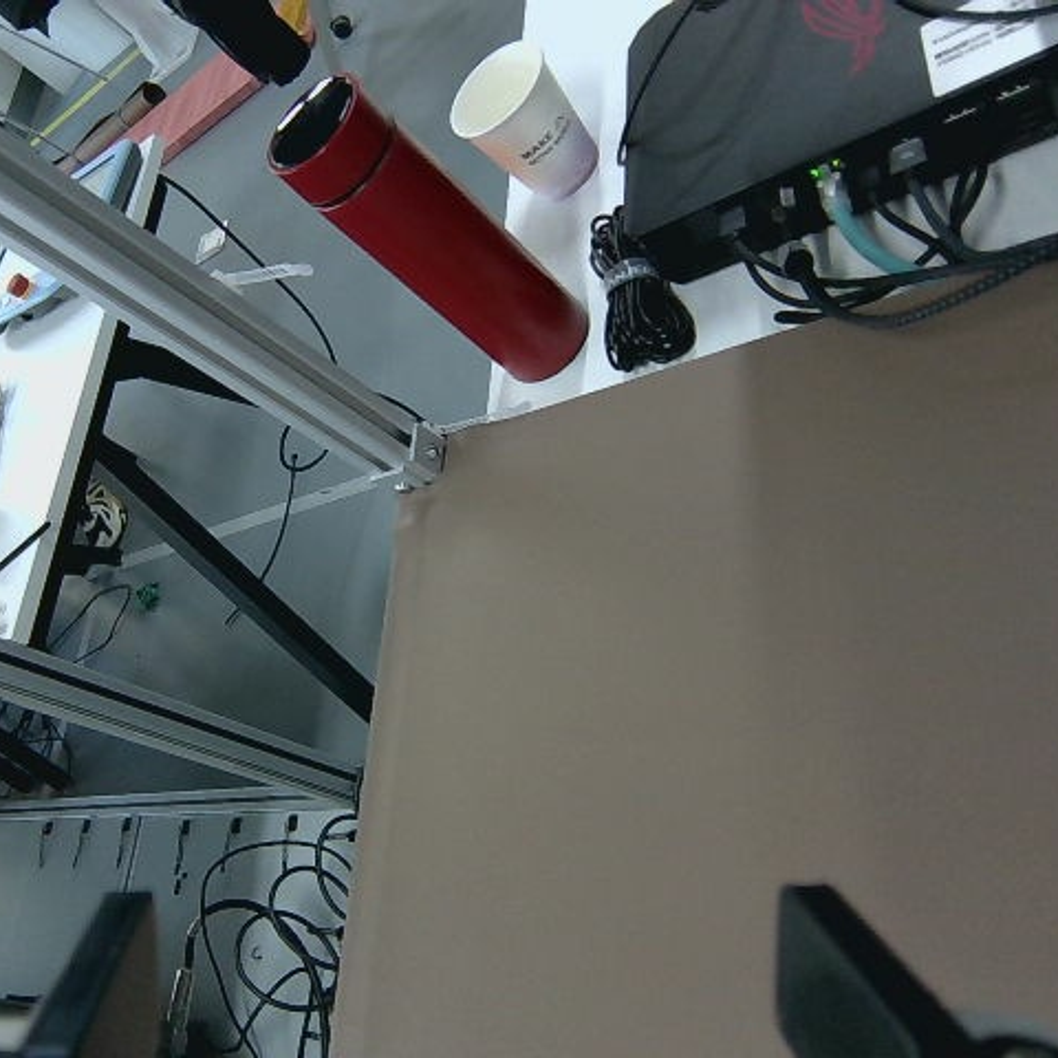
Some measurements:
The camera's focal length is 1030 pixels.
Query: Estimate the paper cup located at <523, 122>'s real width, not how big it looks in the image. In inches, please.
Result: ~2.4 in
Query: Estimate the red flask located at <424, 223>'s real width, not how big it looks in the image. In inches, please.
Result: ~2.5 in
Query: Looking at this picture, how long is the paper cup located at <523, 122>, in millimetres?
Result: ~106 mm
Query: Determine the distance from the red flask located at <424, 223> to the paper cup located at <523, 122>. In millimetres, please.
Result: ~148 mm
